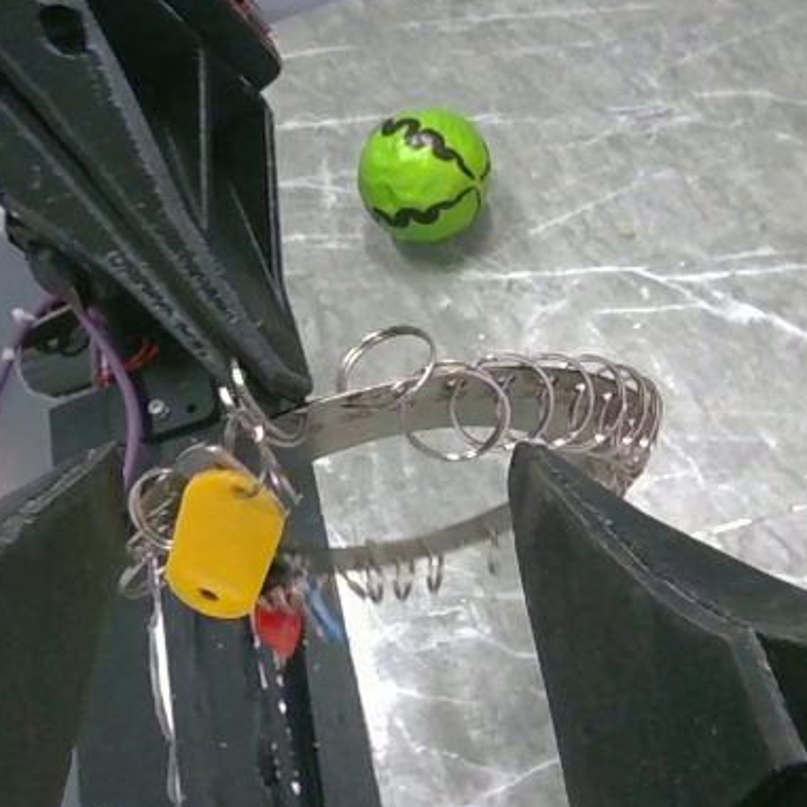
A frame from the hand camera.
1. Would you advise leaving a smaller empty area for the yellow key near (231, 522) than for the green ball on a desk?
Yes
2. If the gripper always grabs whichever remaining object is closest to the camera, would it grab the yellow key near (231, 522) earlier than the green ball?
Yes
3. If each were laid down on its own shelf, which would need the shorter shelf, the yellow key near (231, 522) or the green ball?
The yellow key
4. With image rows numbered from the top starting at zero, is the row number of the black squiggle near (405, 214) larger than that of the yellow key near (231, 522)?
No
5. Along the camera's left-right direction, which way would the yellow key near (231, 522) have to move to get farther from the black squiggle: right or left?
Left
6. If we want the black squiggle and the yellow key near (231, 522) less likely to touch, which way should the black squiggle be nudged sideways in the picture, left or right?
Right
